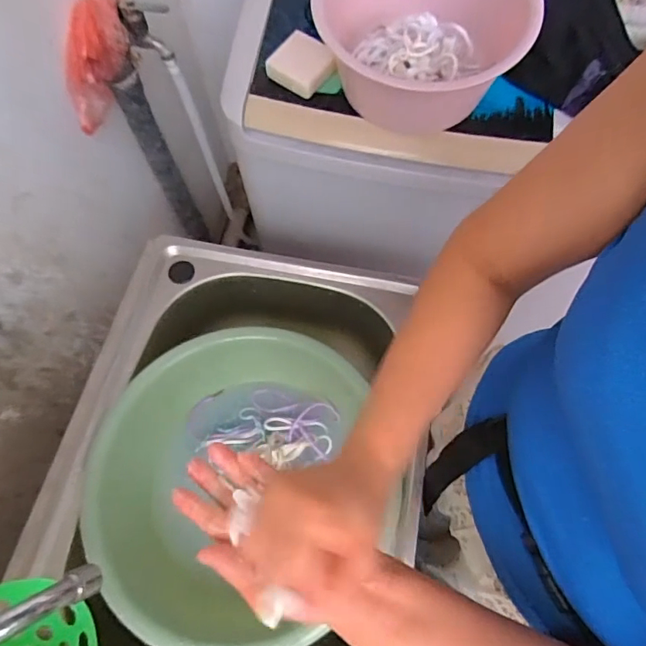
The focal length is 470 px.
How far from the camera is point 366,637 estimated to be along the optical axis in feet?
1.01

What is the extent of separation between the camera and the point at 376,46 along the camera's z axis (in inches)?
24.36

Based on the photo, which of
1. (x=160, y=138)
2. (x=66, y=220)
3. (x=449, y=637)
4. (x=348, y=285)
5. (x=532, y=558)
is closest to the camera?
(x=449, y=637)

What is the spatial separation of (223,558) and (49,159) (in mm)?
660

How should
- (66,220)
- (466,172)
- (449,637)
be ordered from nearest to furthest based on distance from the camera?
(449,637)
(466,172)
(66,220)

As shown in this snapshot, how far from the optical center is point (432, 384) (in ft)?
1.21

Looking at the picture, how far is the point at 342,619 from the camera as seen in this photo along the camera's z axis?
0.30 metres

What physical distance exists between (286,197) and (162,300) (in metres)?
0.25

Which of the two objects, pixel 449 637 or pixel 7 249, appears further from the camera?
pixel 7 249

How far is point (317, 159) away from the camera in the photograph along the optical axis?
66.6 centimetres

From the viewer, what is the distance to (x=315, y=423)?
28.18 inches

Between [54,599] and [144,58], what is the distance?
783 mm

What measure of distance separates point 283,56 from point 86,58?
31.7cm

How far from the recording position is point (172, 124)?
94.7 cm

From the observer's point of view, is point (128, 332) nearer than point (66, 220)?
Yes

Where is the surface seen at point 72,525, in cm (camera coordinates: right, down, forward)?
(-30.5, 24.7, 58.3)

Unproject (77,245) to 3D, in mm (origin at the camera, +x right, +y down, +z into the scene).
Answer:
(-418, -133, 817)

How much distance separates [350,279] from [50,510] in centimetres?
49.4

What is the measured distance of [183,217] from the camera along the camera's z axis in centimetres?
111.6

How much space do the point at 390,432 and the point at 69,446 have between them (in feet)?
1.54

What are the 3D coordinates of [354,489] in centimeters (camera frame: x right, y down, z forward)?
(2.2, 11.2, 32.0)

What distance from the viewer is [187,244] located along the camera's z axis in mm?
728
